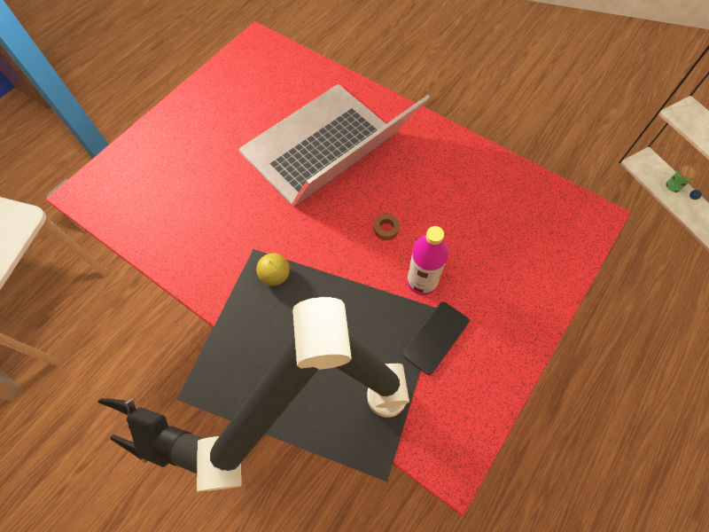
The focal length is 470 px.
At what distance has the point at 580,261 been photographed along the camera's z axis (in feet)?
3.37

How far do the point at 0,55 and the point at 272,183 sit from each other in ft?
5.97

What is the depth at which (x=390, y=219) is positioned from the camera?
3.480 feet

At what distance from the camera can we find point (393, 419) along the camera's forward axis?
0.89 meters

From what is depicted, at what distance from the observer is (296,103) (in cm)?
124.2

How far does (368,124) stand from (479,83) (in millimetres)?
1420

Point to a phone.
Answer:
(435,338)

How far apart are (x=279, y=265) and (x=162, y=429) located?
1.285ft

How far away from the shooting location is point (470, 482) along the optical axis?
2.765 ft

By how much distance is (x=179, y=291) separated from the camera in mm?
1015

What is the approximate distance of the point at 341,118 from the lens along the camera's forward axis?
3.937ft

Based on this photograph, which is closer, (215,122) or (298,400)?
(298,400)

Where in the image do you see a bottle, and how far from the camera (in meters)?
[427, 262], 0.868 meters

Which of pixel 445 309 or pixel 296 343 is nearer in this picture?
pixel 296 343

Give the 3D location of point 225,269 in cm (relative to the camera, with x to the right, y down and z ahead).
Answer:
(-28.2, 0.9, 103.5)

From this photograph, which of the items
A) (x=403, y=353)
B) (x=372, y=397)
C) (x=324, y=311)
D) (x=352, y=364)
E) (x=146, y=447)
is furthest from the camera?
(x=403, y=353)

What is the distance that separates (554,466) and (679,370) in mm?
606

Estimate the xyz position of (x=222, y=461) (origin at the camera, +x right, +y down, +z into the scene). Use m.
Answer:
(-0.168, 0.249, 0.603)

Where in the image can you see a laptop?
(320, 143)

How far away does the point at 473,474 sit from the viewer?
2.783ft
